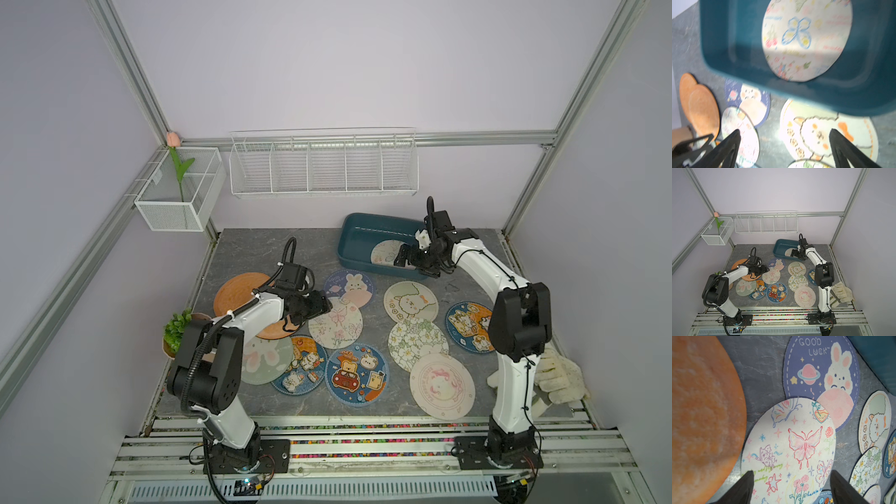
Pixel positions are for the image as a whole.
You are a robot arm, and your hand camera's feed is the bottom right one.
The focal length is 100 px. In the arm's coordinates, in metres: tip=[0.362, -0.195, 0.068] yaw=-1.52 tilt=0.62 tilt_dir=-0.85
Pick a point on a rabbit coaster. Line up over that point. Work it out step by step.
Rabbit coaster: at (822, 373)
Going straight down, the gripper lands at: (772, 455)
Offset right in the picture ≈ 0.087 m
Offset up in the picture ≈ 0.117 m
Picture right, in the arm's axes = (cos(yaw), sin(yaw)) = (cos(-1.52), sin(-1.52)) = (0.051, -0.999)
Picture up, in the arm's axes = (-sin(yaw), cos(yaw)) = (0.999, 0.051)
Move = offset right * picture right + offset up * picture up = 0.087 * (0.051, -0.999) + 0.117 * (0.999, 0.051) = (0.121, -0.081) m
New position = tip + move = (0.362, -0.195) + (0.121, -0.081) = (0.483, -0.276) m
Length of the move = sqrt(0.121^2 + (-0.081)^2) = 0.146 m
Lined up to begin with (within 0.02 m)? 0.146 >= 0.02, so no
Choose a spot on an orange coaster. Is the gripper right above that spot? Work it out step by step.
Orange coaster: at (694, 426)
Going straight down, the gripper lands at: (772, 455)
Offset right in the picture ≈ -0.077 m
Offset up in the picture ≈ 0.047 m
Picture right, in the arm's axes = (cos(yaw), sin(yaw)) = (cos(-1.52), sin(-1.52)) = (0.051, -0.999)
Picture up, in the arm's axes = (-sin(yaw), cos(yaw)) = (0.999, 0.051)
Move = offset right * picture right + offset up * picture up = -0.077 * (0.051, -0.999) + 0.047 * (0.999, 0.051) = (0.043, 0.079) m
New position = tip + move = (0.362, -0.195) + (0.043, 0.079) = (0.405, -0.116) m
Length of the move = sqrt(0.043^2 + 0.079^2) = 0.090 m
Lined up (within 0.02 m)? 0.090 >= 0.02, so no
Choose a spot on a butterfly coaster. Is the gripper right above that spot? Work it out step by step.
Butterfly coaster: at (789, 448)
Going straight down, the gripper lands at: (772, 455)
Offset right in the picture ≈ 0.027 m
Offset up in the picture ≈ 0.006 m
Picture right, in the arm's axes = (cos(yaw), sin(yaw)) = (cos(-1.52), sin(-1.52)) = (0.051, -0.999)
Picture up, in the arm's axes = (-sin(yaw), cos(yaw)) = (0.999, 0.051)
Move = offset right * picture right + offset up * picture up = 0.027 * (0.051, -0.999) + 0.006 * (0.999, 0.051) = (0.007, -0.027) m
New position = tip + move = (0.362, -0.195) + (0.007, -0.027) = (0.369, -0.222) m
Length of the move = sqrt(0.007^2 + (-0.027)^2) = 0.028 m
Lined up (within 0.02 m)? 0.028 >= 0.02, so no
